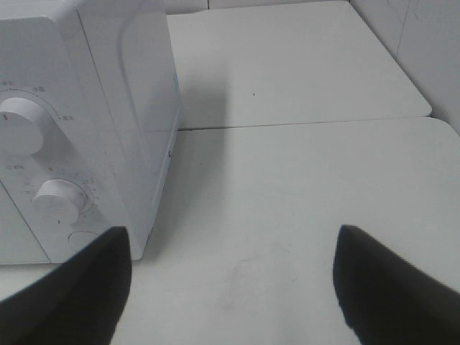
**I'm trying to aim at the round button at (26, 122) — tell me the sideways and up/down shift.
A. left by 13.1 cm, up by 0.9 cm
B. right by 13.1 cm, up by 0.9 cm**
A

